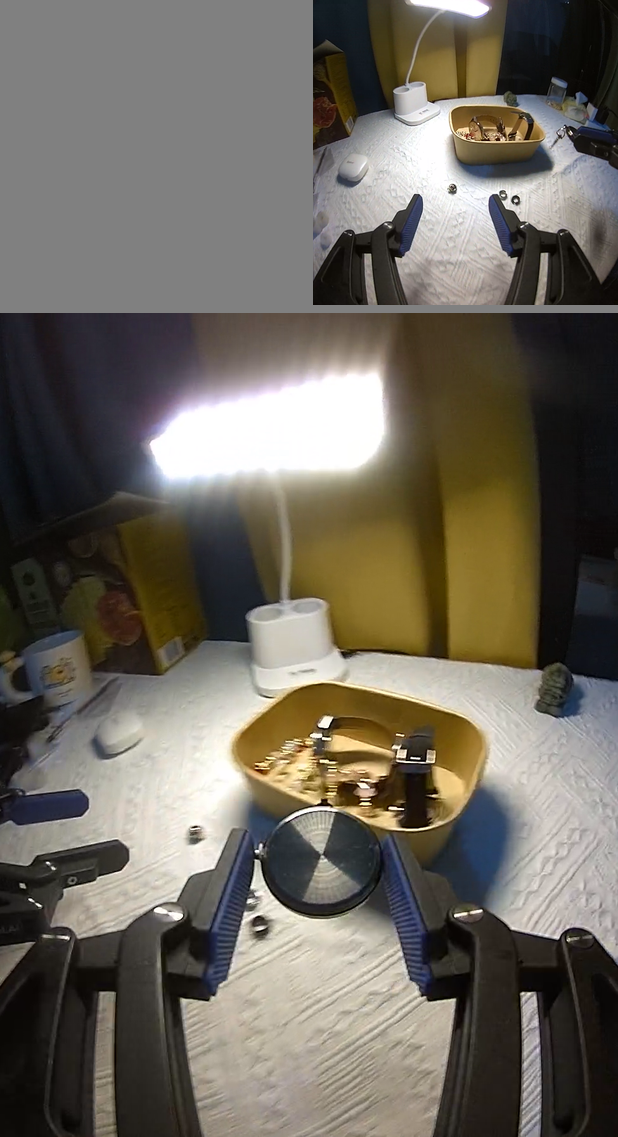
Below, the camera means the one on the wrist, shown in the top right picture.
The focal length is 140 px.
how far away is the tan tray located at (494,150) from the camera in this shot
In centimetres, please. The camera is 21.0 centimetres from the tan tray located at (494,150).
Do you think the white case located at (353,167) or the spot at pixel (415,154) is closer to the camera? That's the white case located at (353,167).
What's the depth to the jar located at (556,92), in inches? The depth is 16.6 inches.
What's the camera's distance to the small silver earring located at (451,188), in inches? Depth: 7.8 inches.
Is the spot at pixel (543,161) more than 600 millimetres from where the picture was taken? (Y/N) N.
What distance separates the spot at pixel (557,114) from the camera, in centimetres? About 42.5 centimetres from the camera.
